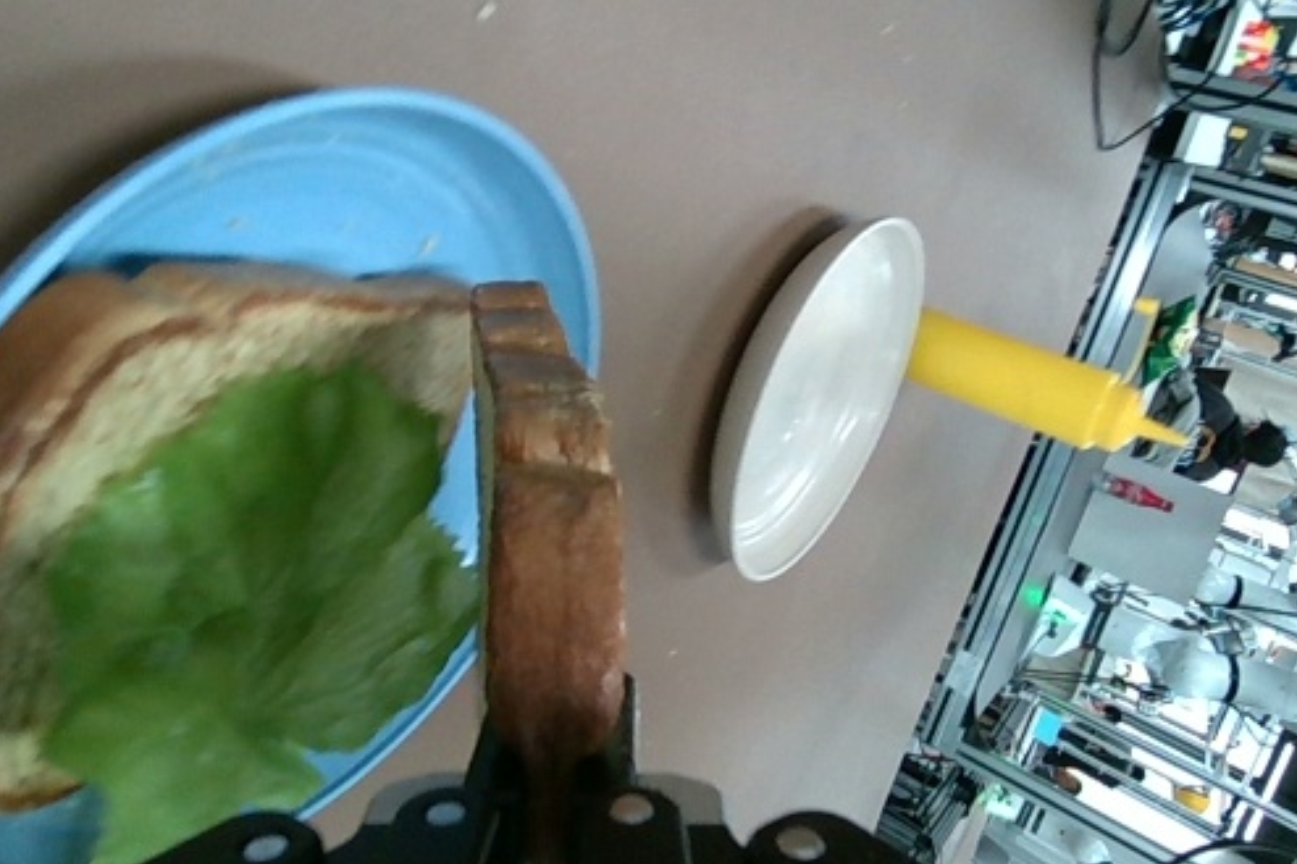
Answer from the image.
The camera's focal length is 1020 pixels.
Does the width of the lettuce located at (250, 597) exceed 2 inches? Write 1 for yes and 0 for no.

1

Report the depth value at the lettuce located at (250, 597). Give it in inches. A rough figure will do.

Estimated at 8 inches.

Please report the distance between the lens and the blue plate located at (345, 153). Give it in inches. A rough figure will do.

Around 9 inches.

